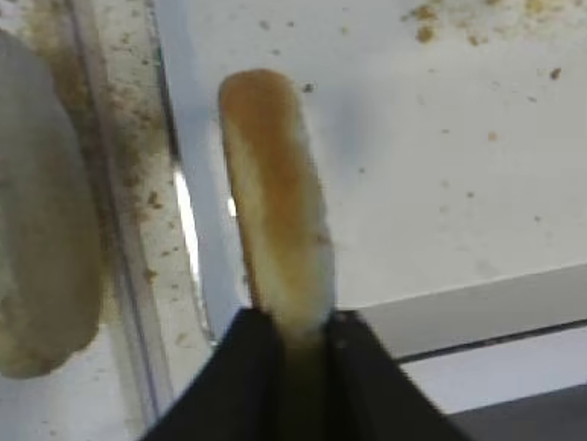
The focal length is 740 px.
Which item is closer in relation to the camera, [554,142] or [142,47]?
[142,47]

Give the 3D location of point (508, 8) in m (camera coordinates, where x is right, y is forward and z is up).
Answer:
(0.068, 0.235, 0.067)

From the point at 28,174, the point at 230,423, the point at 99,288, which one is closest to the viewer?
the point at 230,423

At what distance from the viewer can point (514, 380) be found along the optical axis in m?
0.28

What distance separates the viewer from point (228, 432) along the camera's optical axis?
0.266 feet

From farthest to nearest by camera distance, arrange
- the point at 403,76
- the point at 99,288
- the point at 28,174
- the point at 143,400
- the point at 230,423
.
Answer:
the point at 143,400 → the point at 403,76 → the point at 99,288 → the point at 28,174 → the point at 230,423

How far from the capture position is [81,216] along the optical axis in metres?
0.20

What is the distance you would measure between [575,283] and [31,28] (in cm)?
19.6

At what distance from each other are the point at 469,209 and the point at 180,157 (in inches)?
3.94

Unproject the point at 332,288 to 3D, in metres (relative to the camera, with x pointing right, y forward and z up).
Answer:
(0.006, 0.117, -0.011)

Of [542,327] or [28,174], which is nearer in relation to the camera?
[28,174]

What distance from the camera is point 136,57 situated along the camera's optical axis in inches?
8.93

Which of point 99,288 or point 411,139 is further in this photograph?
point 411,139

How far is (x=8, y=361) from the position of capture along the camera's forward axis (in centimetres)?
16.1

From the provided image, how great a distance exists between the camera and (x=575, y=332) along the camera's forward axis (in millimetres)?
276

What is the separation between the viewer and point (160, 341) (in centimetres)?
25.4

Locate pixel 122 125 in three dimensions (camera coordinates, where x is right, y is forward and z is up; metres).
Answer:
(-0.053, 0.232, 0.030)

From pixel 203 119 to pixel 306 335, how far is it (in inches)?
5.24

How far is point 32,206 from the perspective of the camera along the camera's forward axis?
170 millimetres

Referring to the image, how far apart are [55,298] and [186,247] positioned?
0.244 feet

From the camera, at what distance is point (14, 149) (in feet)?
0.54

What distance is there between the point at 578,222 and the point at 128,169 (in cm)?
15.4
